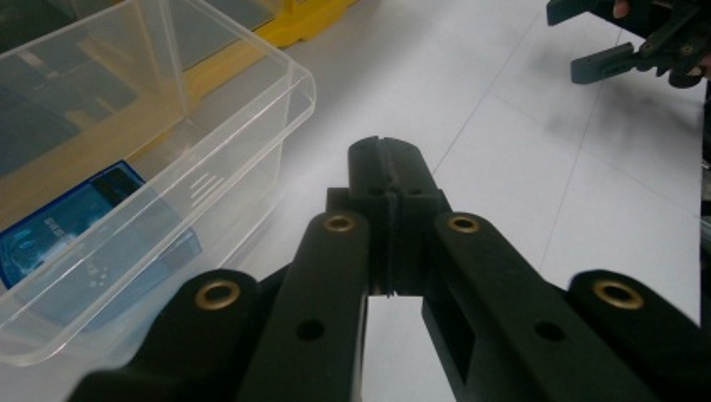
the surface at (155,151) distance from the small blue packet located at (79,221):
81 mm
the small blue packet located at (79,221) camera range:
149 mm
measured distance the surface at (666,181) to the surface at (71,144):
432 mm
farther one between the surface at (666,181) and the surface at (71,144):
the surface at (666,181)
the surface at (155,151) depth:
220 mm
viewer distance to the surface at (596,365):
48 mm
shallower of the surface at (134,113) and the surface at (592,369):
the surface at (592,369)
